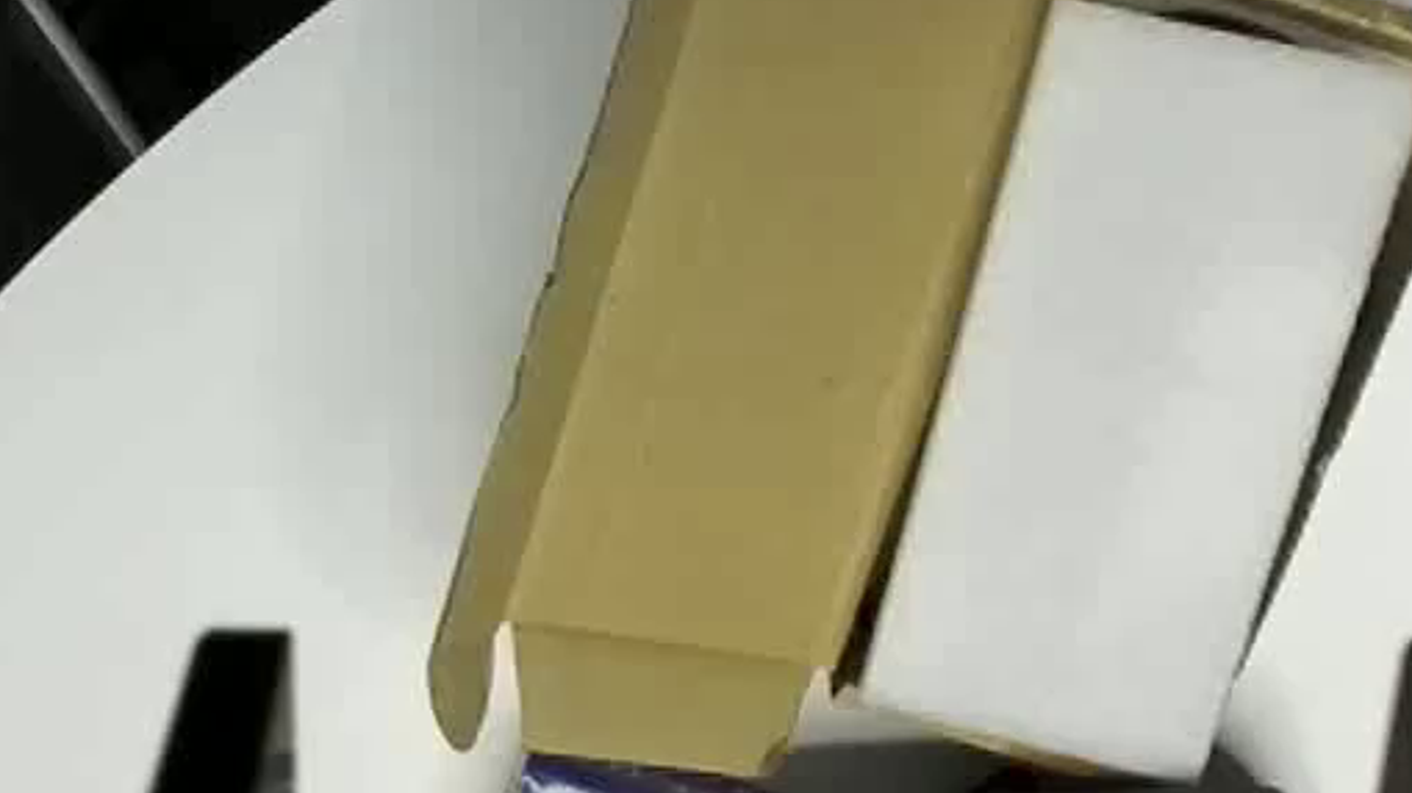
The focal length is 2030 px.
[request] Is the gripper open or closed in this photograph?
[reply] The gripper is open, as its two dark fingers are widely separated.
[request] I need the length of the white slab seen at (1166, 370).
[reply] 23.1 centimeters.
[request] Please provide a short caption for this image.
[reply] Open cardboard box with white contents on a white surface
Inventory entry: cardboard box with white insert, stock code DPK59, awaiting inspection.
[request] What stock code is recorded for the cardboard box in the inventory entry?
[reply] The recorded stock code is DPK59.
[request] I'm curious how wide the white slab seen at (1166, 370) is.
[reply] 11.2 centimeters.
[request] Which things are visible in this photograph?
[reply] The photograph shows an open cardboard box with a brown lid interior, a white rectangular block inside it, a white surface, a partly visible dark blue item, and two black gripper fingers.
